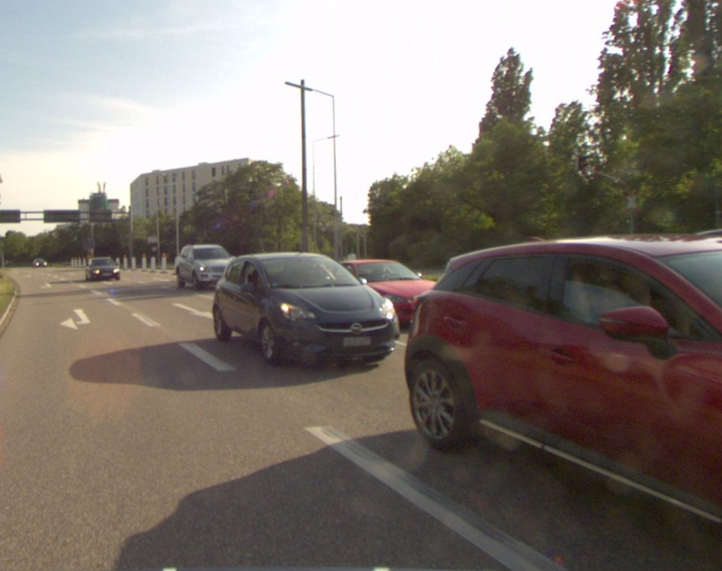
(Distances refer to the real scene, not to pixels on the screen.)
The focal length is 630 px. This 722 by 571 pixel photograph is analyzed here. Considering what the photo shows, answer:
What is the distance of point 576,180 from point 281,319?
4001 centimetres

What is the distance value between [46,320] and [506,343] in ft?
45.3

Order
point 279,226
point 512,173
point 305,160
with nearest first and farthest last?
point 305,160, point 512,173, point 279,226

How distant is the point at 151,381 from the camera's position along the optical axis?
776 cm

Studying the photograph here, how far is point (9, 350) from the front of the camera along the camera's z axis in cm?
1020

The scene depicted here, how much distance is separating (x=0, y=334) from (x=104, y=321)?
2.65 meters

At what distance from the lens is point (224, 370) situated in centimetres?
837

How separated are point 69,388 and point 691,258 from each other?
20.8 ft

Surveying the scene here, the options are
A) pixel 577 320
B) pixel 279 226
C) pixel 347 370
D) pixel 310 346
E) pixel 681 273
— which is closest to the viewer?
pixel 681 273

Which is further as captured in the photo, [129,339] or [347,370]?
[129,339]

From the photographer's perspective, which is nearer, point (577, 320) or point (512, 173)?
point (577, 320)

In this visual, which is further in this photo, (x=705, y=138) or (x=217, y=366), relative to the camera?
(x=705, y=138)

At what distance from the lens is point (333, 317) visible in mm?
7975

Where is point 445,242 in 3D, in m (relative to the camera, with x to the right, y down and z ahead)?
(5.60, -3.28, 51.74)

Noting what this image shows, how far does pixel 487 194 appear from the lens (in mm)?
52707

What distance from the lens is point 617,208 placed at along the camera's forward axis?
42298 mm

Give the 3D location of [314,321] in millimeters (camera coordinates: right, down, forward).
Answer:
(-632, 440, 7837)

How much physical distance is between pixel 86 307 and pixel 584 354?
17212 millimetres

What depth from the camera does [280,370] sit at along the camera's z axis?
8180 mm

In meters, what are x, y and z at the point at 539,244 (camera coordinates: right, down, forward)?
(10.71, -2.72, 46.35)

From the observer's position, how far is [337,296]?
8393 millimetres

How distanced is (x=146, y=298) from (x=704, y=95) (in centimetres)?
2830

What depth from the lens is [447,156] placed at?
269 ft
